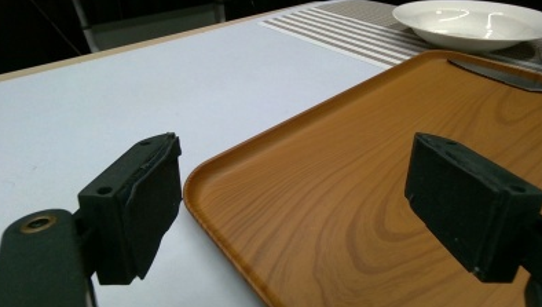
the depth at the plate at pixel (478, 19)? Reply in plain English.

Depth: 46.8 cm.

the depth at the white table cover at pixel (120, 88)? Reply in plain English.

Depth: 36.4 cm.

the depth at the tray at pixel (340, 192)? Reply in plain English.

Depth: 21.0 cm.

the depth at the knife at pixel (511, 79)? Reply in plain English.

Depth: 32.5 cm.

